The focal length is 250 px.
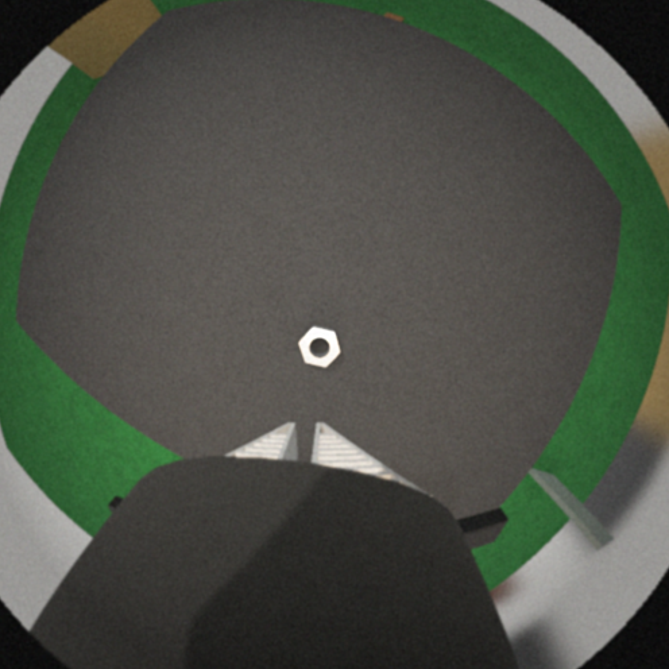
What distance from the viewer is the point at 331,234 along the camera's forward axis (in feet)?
0.891

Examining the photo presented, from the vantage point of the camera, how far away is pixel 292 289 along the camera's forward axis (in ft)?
0.922

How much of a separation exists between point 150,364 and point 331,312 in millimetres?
261

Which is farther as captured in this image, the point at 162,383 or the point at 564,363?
the point at 564,363

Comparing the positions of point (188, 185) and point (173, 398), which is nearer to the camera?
point (188, 185)

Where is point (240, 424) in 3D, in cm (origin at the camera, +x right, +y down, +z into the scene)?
(-12.5, 11.9, 30.8)

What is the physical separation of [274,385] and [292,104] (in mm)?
372

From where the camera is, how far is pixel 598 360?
4.458 feet

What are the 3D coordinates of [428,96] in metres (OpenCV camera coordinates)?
(0.139, -0.345, 0.236)

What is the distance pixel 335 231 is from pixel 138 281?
10.57 inches

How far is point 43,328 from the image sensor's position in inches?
10.42

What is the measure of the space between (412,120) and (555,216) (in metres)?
0.268

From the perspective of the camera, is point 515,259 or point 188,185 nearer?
point 188,185

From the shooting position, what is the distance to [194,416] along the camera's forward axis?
0.304m

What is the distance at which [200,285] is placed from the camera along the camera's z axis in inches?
10.81

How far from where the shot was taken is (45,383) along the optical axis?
3.940 ft

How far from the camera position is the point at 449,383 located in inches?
12.18
